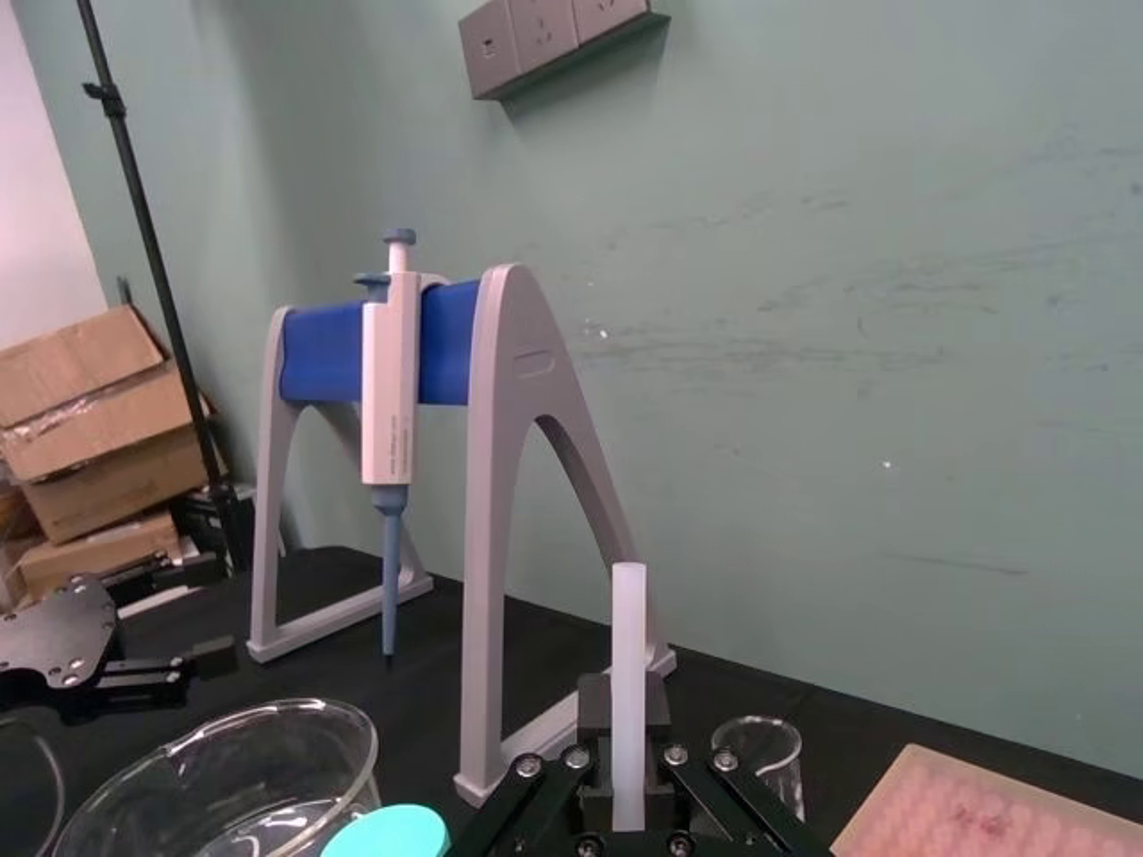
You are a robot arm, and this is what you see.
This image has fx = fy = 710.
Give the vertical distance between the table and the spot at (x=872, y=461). Its height is 69 millimeters.
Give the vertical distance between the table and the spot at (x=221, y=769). Its height is 98 millimeters.
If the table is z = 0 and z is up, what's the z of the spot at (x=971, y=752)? Its height is 0 millimeters.
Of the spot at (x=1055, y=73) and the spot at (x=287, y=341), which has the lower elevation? The spot at (x=287, y=341) is lower.
